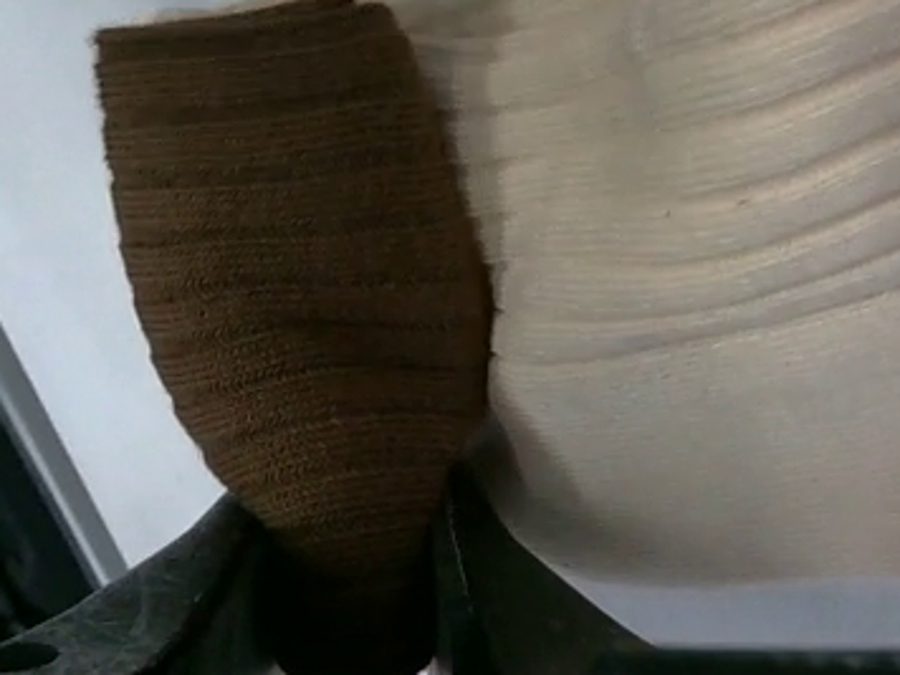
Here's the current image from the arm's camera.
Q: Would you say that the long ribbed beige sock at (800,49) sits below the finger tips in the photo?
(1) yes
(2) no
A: 2
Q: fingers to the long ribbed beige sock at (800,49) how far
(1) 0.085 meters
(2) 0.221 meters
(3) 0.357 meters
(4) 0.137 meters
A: 1
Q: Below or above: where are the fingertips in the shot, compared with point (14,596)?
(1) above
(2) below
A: 1
